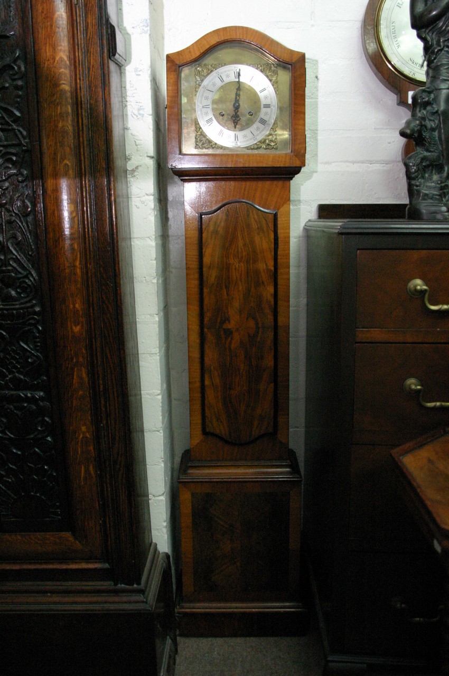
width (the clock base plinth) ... 32cm.
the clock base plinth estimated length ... 47cm.
